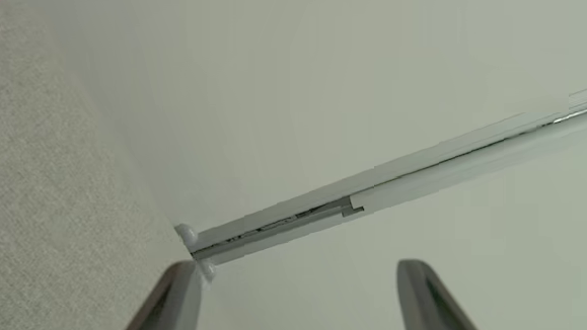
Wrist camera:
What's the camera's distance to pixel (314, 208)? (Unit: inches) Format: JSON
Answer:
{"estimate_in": 30.7}
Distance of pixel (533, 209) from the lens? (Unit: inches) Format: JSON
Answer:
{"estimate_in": 30.3}
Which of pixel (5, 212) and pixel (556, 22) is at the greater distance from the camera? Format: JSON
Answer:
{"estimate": "pixel (556, 22)"}
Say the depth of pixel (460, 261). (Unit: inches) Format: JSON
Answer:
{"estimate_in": 31.6}
